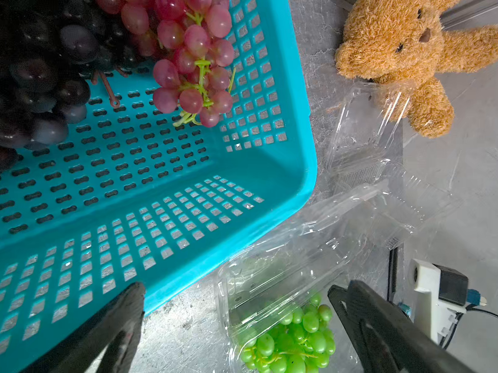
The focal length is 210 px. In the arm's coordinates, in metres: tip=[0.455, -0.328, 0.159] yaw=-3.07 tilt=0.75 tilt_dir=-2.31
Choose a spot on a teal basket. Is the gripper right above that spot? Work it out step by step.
Teal basket: pixel (145, 200)
Going straight down, the gripper lands at: (214, 270)
Offset right in the image ≈ -0.027 m
Offset up in the image ≈ 0.036 m
Image right, in the arm's axes = (cos(yaw), sin(yaw)) = (cos(-3.07), sin(-3.07)) = (-0.997, -0.072)
Image up, in the arm's axes = (-sin(yaw), cos(yaw)) = (0.072, -0.997)
Move = offset right * image right + offset up * image up = -0.027 * (-0.997, -0.072) + 0.036 * (0.072, -0.997) = (0.030, -0.034) m
New position = tip + move = (0.455, -0.328) + (0.030, -0.034) = (0.485, -0.362) m
Distance to move = sqrt(0.030^2 + (-0.034)^2) = 0.045 m
Lined up (within 0.02 m)? 0.045 >= 0.02, so no
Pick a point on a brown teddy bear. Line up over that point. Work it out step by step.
Brown teddy bear: pixel (398, 45)
Going straight down, the gripper lands at: (214, 270)
Offset right in the image ≈ 0.298 m
Offset up in the image ≈ 0.236 m
Image right, in the arm's axes = (cos(yaw), sin(yaw)) = (cos(-3.07), sin(-3.07)) = (-0.997, -0.072)
Image up, in the arm's axes = (-sin(yaw), cos(yaw)) = (0.072, -0.997)
Move = offset right * image right + offset up * image up = 0.298 * (-0.997, -0.072) + 0.236 * (0.072, -0.997) = (-0.280, -0.257) m
New position = tip + move = (0.455, -0.328) + (-0.280, -0.257) = (0.175, -0.585) m
Distance to move = sqrt((-0.280)^2 + (-0.257)^2) = 0.380 m
Lined up before moving (within 0.02 m)? 0.380 >= 0.02, so no
